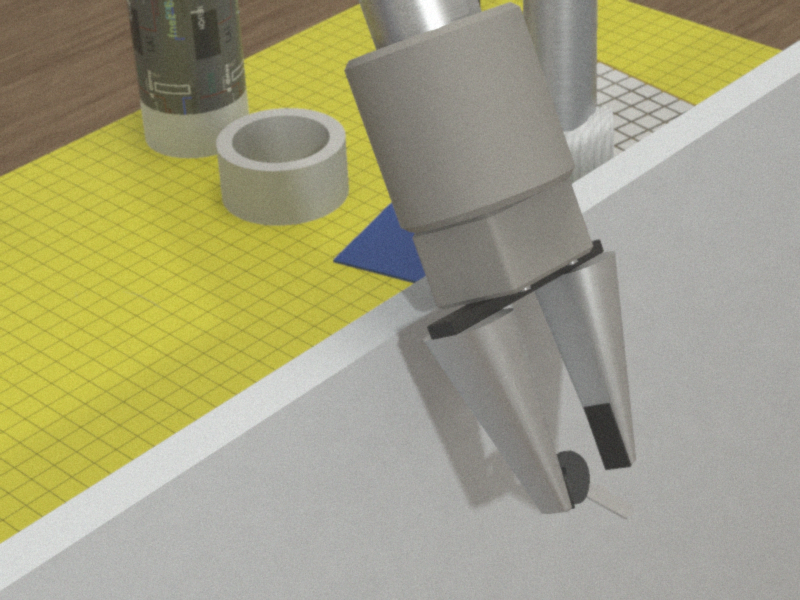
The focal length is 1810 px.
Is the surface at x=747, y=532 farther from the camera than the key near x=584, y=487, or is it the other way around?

surface at x=747, y=532

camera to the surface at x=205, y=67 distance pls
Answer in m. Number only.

1.436

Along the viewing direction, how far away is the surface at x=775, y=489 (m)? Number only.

1.098

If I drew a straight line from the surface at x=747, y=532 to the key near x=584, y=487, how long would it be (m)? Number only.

0.378

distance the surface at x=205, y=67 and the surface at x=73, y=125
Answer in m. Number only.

1.834

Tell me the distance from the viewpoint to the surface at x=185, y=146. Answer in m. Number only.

1.472

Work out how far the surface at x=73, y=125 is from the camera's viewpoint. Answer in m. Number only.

3.216

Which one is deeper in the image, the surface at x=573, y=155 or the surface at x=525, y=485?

surface at x=573, y=155

